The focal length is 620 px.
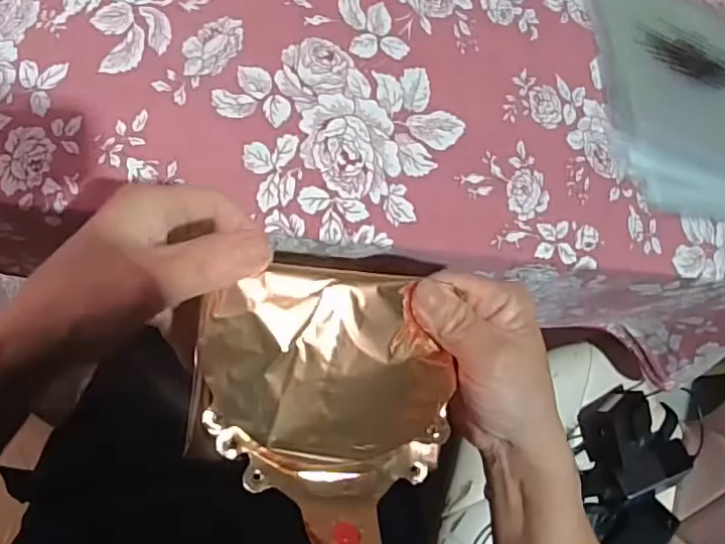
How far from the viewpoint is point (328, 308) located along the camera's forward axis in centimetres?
31.4

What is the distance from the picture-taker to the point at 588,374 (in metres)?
0.758

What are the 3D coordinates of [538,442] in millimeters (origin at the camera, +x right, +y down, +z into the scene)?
(101, 93, 327)

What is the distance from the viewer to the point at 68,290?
23.9cm

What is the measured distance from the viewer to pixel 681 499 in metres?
0.763

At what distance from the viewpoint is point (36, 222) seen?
338mm

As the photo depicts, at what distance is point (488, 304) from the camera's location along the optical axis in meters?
0.334

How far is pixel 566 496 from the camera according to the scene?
1.121 feet

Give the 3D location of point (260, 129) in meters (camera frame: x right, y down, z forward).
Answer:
(-0.061, -0.087, 0.370)

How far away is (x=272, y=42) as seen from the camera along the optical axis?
1.266 ft

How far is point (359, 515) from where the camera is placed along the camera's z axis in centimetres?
29.7

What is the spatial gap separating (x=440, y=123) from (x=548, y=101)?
0.095 metres

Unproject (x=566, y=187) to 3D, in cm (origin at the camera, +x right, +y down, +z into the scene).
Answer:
(14.6, -5.5, 41.9)
